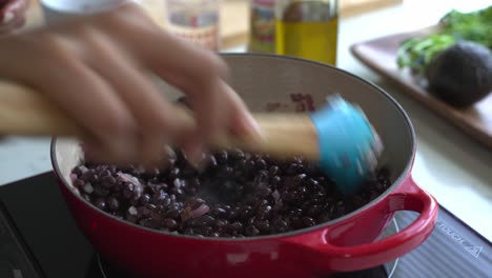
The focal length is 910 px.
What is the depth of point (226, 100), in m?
0.559
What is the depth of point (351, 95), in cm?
75.3
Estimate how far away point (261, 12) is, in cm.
93.0
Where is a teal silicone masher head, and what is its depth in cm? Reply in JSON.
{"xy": [346, 143], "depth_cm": 65.4}
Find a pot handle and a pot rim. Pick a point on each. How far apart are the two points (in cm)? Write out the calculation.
Pot handle: at (384, 245), depth ≈ 56.2 cm
Pot rim: at (267, 236), depth ≈ 56.5 cm
Difference in the image plane ≈ 7.2 cm
Depth difference = 56.5 − 56.2 = 0.3 cm
Distance = √(difference in the image plane² + depth difference²) = √(7.2² + 0.3²) = 7.2 cm
